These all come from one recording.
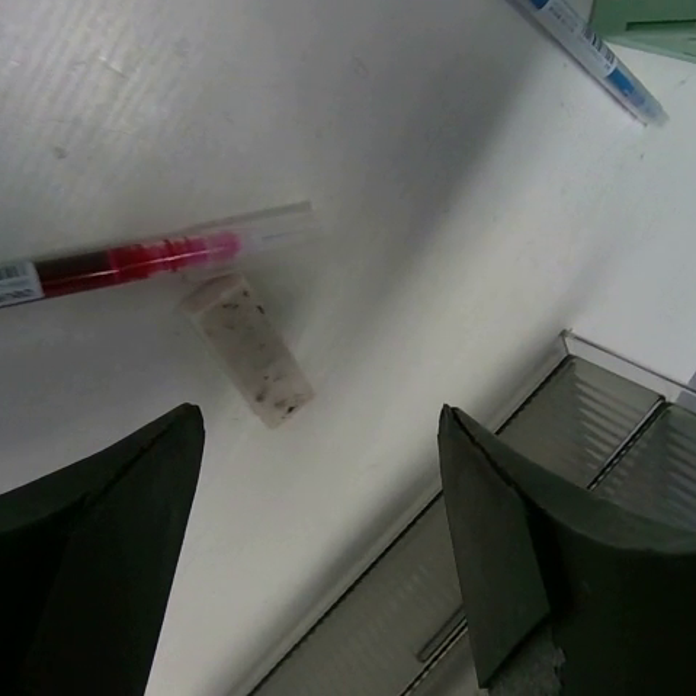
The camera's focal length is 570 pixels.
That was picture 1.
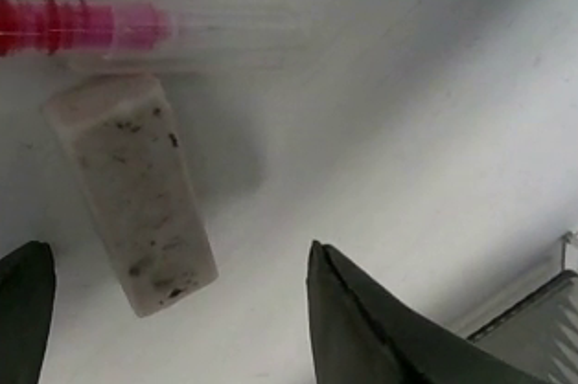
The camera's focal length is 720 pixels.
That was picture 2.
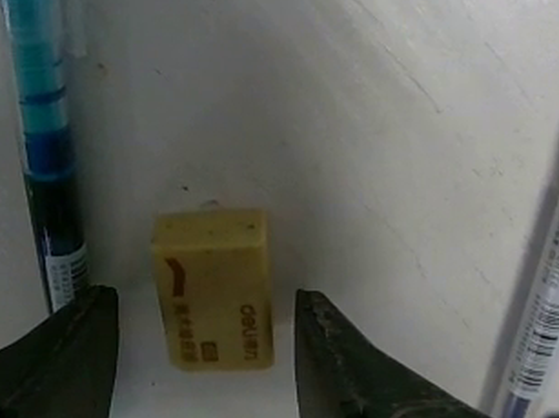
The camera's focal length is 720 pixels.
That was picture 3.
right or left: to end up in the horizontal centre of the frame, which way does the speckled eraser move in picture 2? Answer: right
